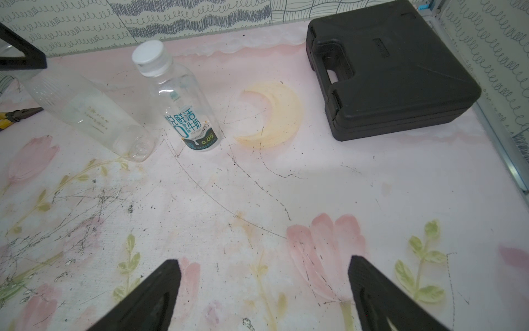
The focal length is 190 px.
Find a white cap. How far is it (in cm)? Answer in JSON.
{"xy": [147, 51], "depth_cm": 21.4}
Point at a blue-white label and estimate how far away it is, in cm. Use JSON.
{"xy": [190, 126], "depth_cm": 27.5}
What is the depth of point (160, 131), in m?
0.384
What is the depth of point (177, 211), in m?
0.304
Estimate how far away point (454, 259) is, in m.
0.225
